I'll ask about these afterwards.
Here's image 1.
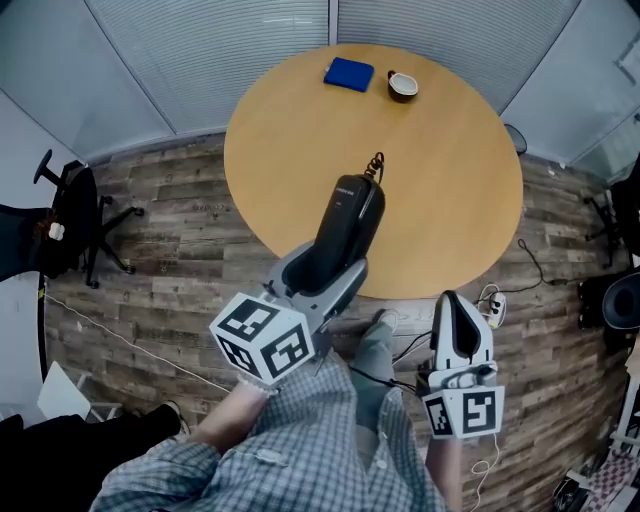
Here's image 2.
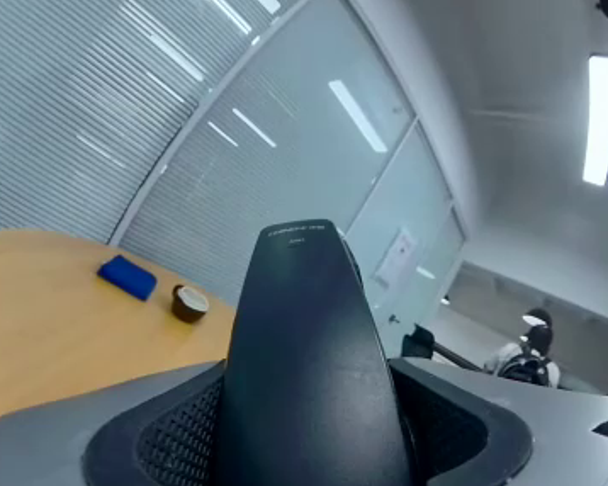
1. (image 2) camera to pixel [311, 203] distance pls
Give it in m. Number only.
1.37
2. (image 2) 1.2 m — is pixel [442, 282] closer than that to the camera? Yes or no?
no
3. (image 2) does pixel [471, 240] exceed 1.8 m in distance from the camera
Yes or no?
yes
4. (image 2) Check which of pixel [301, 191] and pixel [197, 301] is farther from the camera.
pixel [301, 191]
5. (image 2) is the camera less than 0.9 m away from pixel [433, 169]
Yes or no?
no
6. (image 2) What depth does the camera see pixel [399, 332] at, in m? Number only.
2.57
